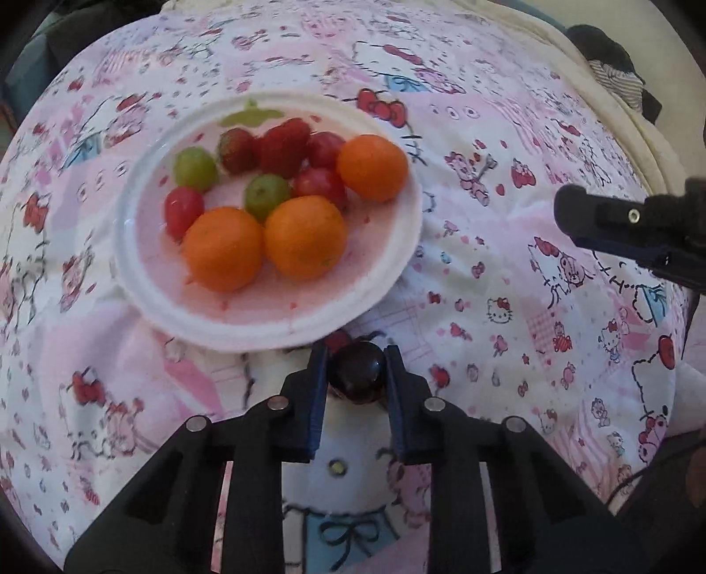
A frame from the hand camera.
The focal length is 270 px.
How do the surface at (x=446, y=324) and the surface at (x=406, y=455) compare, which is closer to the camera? surface at (x=406, y=455)
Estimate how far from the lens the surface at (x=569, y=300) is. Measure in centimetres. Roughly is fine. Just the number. 16
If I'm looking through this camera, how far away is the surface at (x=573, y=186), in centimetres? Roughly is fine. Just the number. 9
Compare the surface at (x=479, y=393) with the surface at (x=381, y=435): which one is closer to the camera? surface at (x=381, y=435)
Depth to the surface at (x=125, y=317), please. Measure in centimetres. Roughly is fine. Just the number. 11
